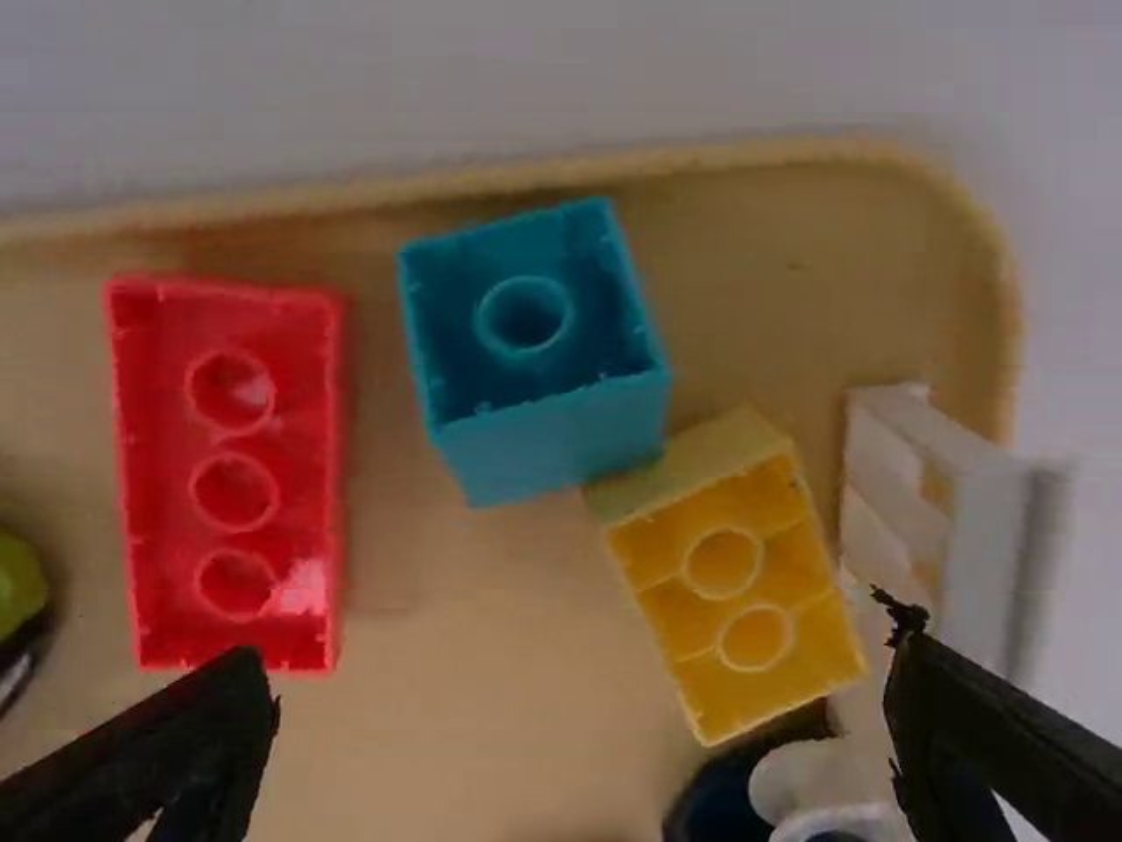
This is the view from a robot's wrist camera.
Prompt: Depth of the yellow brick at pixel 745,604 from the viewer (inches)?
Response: Roughly 4.5 in from the viewpoint.

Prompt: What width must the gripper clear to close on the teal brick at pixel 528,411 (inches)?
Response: Probably around 1.3 in.

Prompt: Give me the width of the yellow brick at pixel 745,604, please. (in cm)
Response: The yellow brick at pixel 745,604: about 3.3 cm.

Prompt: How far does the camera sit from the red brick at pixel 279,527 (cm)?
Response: Its depth is about 11.4 cm.

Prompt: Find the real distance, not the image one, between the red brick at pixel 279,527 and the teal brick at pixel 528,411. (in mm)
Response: They're about 52 mm apart.

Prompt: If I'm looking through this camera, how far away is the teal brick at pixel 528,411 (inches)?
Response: The camera is 3.6 in from the teal brick at pixel 528,411.

